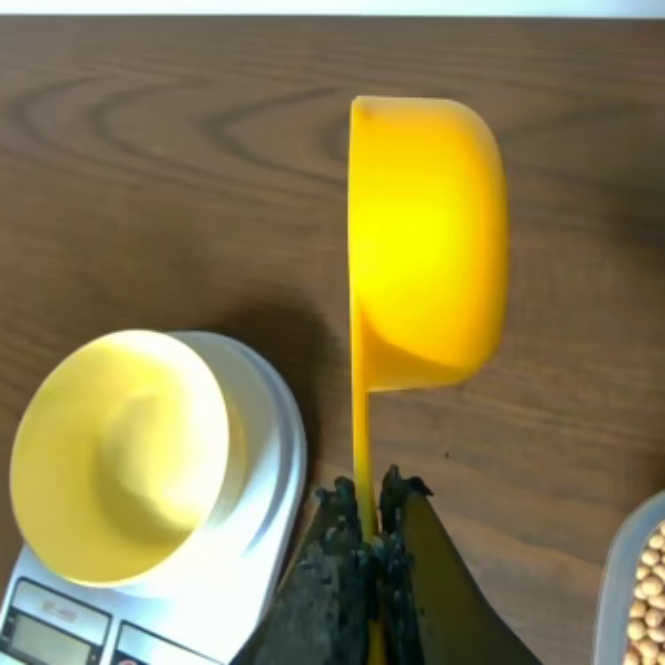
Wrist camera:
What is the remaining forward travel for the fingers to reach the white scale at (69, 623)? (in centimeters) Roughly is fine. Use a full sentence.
Along where the gripper points, the separation between its tips and the white scale is 16 centimetres.
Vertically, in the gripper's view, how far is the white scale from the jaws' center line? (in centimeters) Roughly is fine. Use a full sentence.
To bring the jaws onto the white scale vertically in the wrist view, the gripper should travel 22 centimetres down.
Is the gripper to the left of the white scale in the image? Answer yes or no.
no
